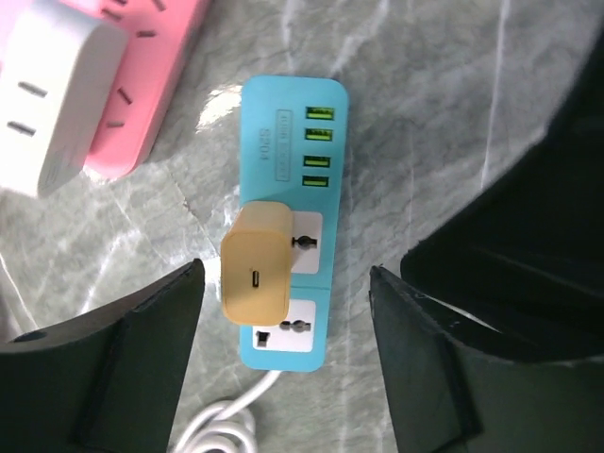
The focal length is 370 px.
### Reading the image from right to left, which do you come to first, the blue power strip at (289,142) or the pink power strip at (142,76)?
the blue power strip

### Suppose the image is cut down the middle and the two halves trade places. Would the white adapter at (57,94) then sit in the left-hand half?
no

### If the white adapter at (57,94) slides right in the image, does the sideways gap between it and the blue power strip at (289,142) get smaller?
yes

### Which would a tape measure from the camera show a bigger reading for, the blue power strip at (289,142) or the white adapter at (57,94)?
the blue power strip

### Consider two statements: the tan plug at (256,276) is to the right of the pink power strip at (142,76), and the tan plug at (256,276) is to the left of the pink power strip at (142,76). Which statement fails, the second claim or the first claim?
the second claim

